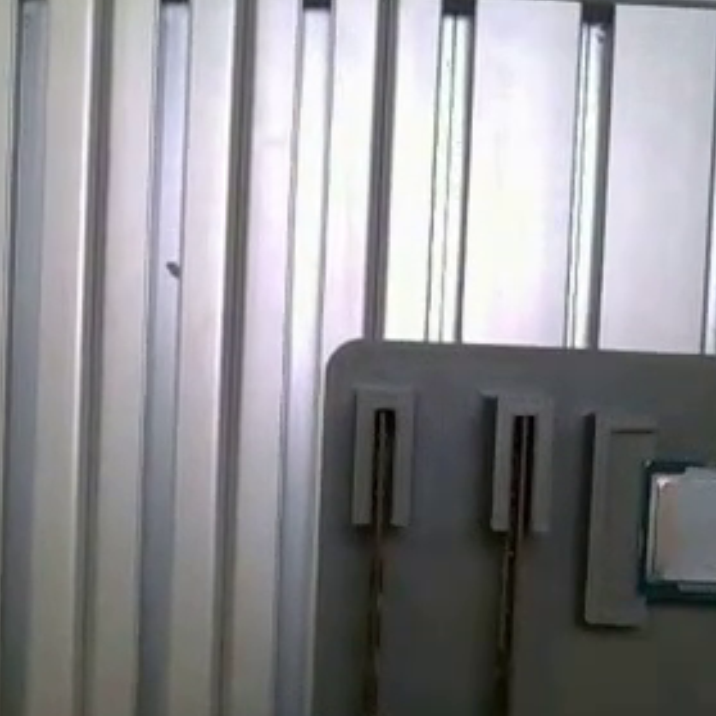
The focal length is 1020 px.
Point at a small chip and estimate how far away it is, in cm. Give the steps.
Pixel: (704, 509)
Edge pixels: (704, 598), (710, 465)
Size in pixels = sqrt((710 - 704)^2 + (598 - 465)^2) = 133 px
Real size ≈ 3.6 cm
Depth = focal length * real size / size in pixels = 1020 * 3.6 / 133 = 27.6 cm
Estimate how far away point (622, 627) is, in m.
0.283
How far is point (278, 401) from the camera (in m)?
0.288
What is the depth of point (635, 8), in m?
0.283
